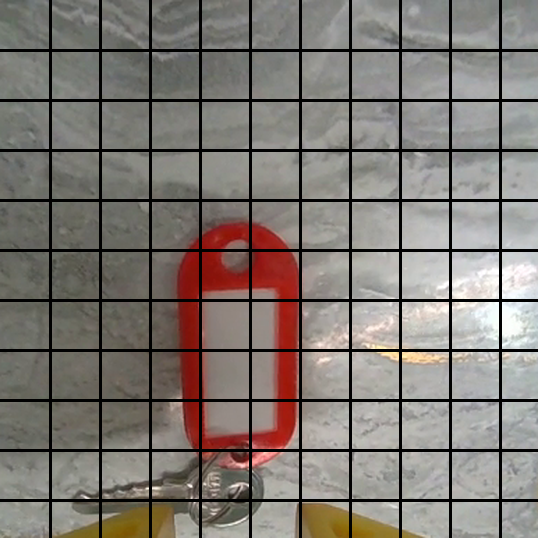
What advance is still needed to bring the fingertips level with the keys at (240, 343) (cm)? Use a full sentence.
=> The approach depth from the fingertips to the keys at (240, 343) is about 2.4 cm.
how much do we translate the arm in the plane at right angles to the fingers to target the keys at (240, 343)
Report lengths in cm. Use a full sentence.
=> Relative to where the gripper currently aims, the keys at (240, 343) lie 0.1 cm right and 2.4 cm up.
